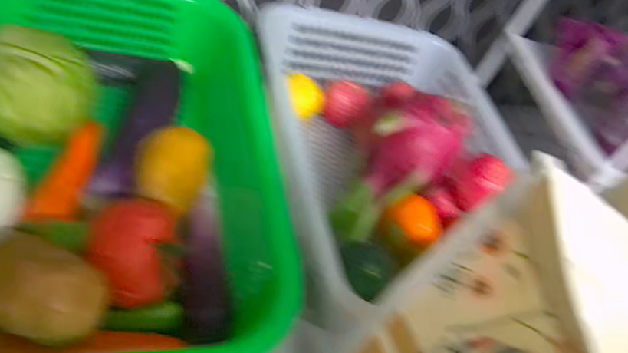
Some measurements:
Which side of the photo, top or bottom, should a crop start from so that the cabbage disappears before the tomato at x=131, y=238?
Top
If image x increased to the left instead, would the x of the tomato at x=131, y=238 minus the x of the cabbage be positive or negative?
Negative
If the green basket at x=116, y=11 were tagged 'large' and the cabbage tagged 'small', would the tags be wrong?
No
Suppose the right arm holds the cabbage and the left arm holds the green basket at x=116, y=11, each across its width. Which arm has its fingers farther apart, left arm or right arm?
Left arm
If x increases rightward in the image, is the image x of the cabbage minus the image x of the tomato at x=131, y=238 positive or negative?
Negative
